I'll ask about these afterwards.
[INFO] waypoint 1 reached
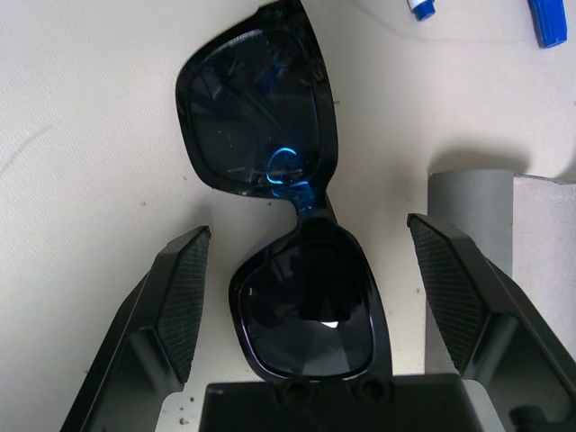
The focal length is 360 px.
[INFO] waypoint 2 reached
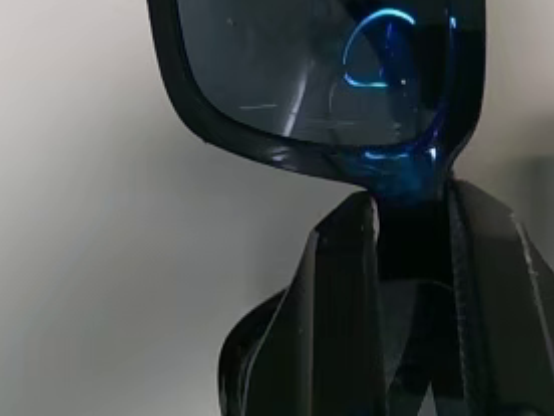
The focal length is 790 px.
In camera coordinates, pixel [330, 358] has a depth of 92 millimeters.
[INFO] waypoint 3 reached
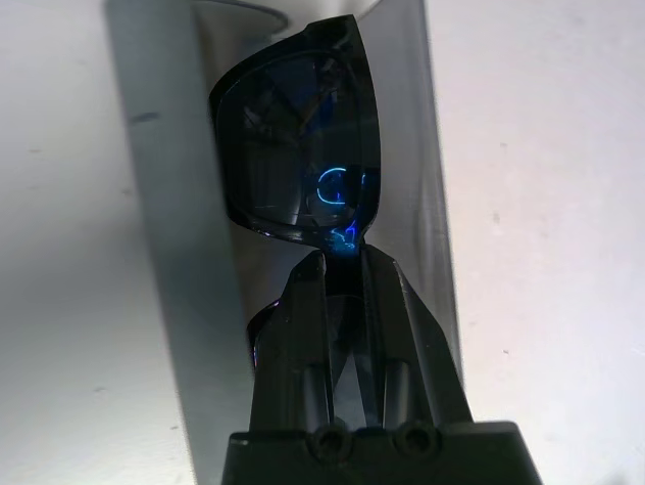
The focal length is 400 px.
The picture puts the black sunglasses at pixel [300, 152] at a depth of 122 millimeters.
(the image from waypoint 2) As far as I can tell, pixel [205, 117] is 133 millimeters from the camera.
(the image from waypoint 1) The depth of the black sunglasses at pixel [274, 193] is 134 millimeters.
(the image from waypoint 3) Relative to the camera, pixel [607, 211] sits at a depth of 264 millimeters.
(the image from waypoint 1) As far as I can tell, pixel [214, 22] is 131 millimeters from the camera.
